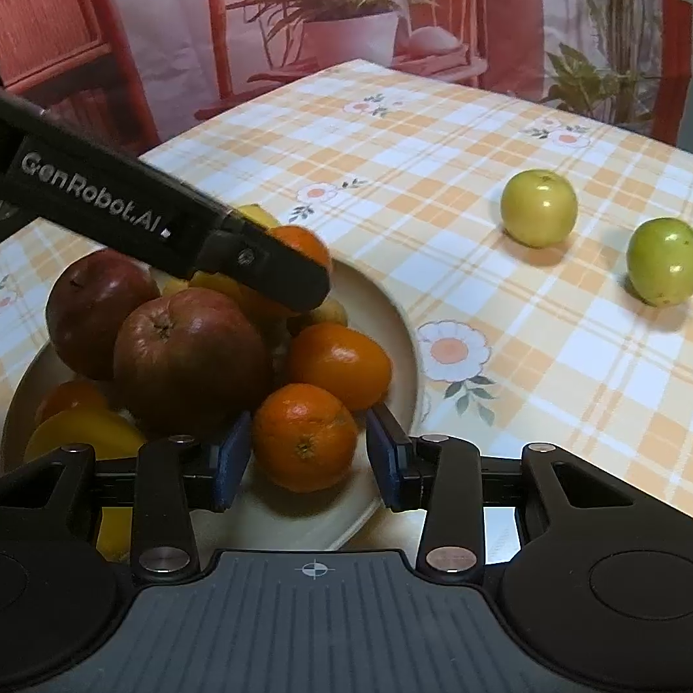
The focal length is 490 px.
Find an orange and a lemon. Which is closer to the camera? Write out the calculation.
Orange: at (304, 434), depth ~ 13.6 cm
Lemon: at (82, 424), depth ~ 15.7 cm
Depths: 13.6 < 15.7
Answer: orange
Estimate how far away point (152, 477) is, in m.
0.080
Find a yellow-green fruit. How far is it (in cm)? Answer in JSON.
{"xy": [666, 257], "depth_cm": 19.3}
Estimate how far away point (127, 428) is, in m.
0.168
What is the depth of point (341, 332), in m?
0.193
